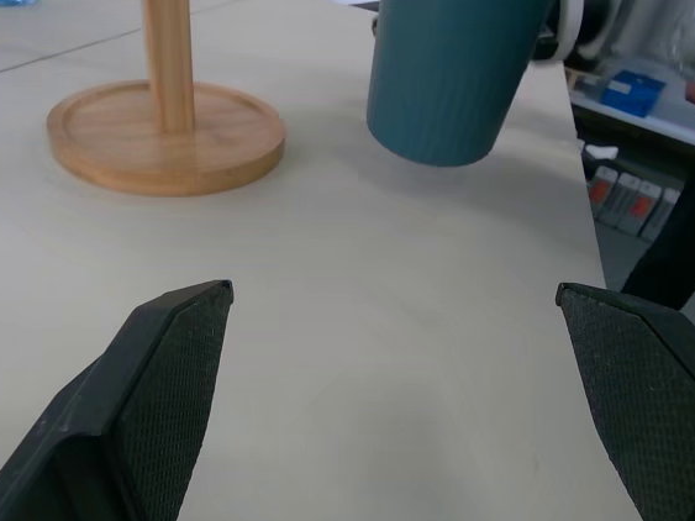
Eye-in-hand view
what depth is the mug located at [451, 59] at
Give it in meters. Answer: 0.215 m
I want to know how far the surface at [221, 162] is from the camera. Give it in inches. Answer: 10.1 in
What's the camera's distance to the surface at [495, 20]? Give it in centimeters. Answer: 20.4 cm
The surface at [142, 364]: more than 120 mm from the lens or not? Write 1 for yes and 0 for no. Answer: 0
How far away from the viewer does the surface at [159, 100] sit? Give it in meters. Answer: 0.262 m
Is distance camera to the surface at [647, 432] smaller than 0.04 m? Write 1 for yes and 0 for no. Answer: 0
